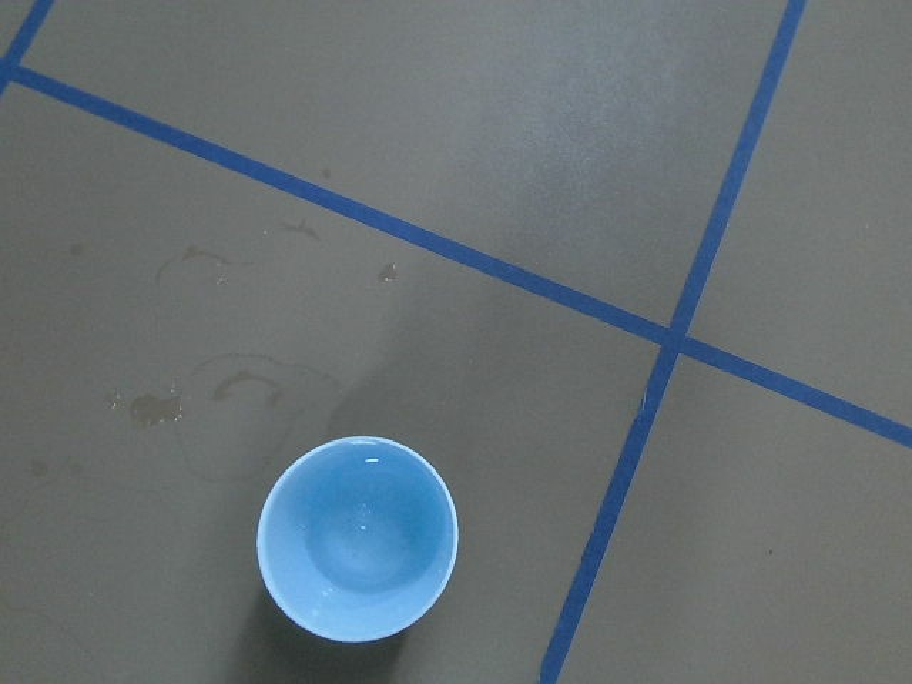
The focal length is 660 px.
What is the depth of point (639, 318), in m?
0.353
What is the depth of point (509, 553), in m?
0.333
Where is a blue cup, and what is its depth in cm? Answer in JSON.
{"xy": [359, 530], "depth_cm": 32.3}
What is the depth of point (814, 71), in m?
0.377
